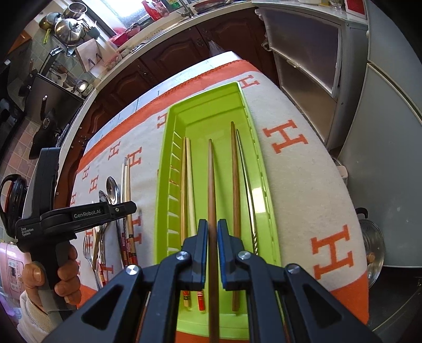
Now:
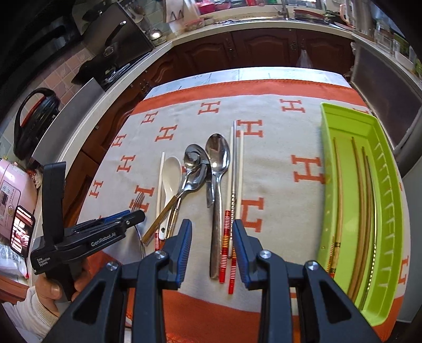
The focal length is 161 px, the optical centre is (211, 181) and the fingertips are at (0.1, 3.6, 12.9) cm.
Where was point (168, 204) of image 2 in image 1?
[96, 238]
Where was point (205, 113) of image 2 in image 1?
[111, 157]
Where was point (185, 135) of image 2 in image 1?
[102, 182]
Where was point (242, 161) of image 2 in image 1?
[128, 191]
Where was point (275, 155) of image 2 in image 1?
[147, 176]
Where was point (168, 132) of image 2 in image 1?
[94, 183]
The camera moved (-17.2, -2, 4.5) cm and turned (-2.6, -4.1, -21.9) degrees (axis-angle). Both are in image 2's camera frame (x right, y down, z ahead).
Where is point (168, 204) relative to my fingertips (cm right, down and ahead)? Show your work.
Same point in image 1: (96, 238)
Lens distortion: too large to triangulate
Depth ≈ 21.8 cm
Right of the camera = (x - centre x) × depth / focal length = (168 - 211) × 21.8 / 161 = -5.8 cm
Down from the camera = (y - centre y) × depth / focal length = (204 - 181) × 21.8 / 161 = 3.1 cm
Offset = (right, down, depth) - fingertips = (-5.8, 3.1, 21.8) - (0.1, 3.6, 12.9) = (-5.9, -0.5, 8.9) cm
Between the fingers? no
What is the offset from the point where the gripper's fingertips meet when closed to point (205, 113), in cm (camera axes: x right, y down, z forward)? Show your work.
Same point in image 1: (111, 157)
Lens distortion: too large to triangulate
Depth ≈ 31.6 cm
Right of the camera ≈ -1.2 cm
Down from the camera ≈ -14.3 cm
Offset = (right, down, depth) - fingertips = (-1.2, -14.3, 31.6) - (0.1, 3.6, 12.9) = (-1.3, -17.9, 18.7) cm
Between the fingers? no
